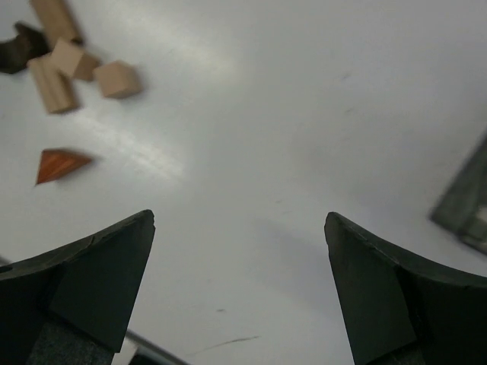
To shove the small tan block at pixel (117, 77) toward the middle of the image, which side of it do you press on, left or right?
left
If the photo were mistakenly rotated 180 degrees and then flipped left-to-right, which side of centre would the small tan block at pixel (117, 77) be on, left or right?
left
